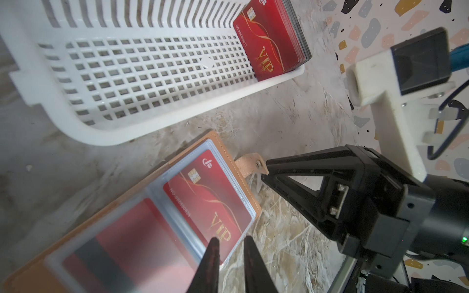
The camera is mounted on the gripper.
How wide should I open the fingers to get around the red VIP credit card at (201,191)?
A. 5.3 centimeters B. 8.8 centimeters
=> A
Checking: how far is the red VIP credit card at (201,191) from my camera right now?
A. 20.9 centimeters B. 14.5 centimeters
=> B
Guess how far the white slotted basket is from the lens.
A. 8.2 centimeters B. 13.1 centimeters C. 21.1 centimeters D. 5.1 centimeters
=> B
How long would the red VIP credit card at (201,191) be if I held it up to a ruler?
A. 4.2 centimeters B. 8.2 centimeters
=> B
